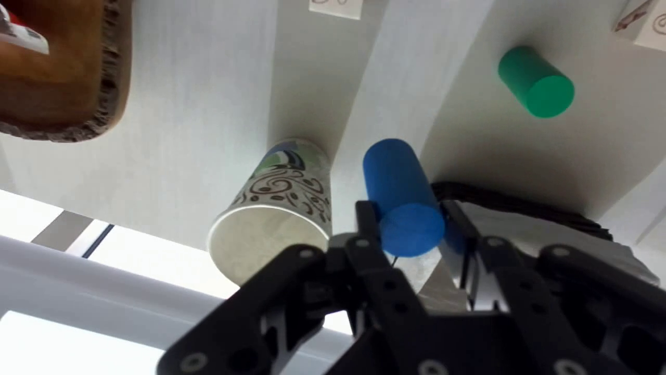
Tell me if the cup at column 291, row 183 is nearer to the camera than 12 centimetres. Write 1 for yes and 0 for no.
0
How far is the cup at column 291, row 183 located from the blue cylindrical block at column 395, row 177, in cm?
11.0 centimetres.
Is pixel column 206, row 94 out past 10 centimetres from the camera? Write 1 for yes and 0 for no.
1
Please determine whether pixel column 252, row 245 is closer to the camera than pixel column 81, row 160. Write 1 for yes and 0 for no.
1
